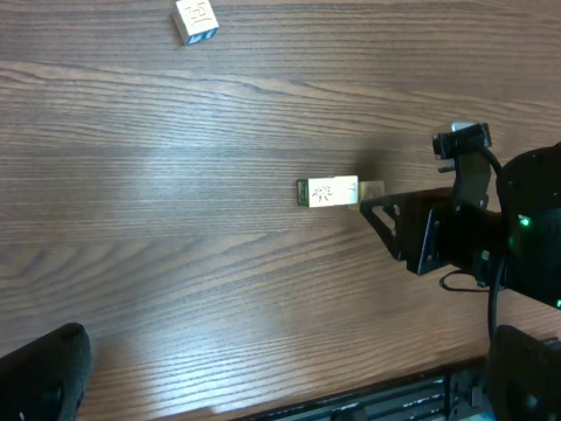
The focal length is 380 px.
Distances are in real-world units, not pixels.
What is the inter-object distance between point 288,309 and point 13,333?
0.263 meters

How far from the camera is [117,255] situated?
1.181 ft

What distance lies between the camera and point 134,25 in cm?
34.8

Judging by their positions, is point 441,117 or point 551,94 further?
point 551,94

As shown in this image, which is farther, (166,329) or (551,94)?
(551,94)

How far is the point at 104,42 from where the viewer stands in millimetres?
341

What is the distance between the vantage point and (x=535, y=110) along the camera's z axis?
547mm

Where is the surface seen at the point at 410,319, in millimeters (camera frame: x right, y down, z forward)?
(171, 144, 496)

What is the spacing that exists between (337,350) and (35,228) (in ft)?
1.135

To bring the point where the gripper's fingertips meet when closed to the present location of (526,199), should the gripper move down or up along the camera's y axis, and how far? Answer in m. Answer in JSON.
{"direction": "up", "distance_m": 0.041}

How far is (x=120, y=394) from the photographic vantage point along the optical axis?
0.371 metres

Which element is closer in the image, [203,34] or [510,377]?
[510,377]

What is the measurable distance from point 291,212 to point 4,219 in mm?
268

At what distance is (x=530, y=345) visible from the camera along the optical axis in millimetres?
78

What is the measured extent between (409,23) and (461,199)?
0.252 meters

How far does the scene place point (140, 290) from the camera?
1.215 ft

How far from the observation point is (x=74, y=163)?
1.115ft

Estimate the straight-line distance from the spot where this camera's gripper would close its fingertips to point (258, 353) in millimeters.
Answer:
349

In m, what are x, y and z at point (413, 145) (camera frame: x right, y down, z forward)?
(0.166, -0.081, 0.473)

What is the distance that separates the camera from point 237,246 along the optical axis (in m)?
0.402

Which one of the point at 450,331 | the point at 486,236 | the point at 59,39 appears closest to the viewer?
the point at 486,236

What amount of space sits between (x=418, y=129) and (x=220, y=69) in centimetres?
25.5

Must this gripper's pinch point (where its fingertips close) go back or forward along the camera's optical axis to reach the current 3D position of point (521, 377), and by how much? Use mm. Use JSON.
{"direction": "back", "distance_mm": 21}

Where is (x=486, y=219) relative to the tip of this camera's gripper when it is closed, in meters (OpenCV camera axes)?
(0.169, -0.027, 0.213)

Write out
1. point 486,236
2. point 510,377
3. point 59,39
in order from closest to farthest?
point 510,377 < point 486,236 < point 59,39

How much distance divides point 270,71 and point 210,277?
0.224 meters

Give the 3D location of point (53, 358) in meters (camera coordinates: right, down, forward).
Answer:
(-0.045, 0.029, 0.074)
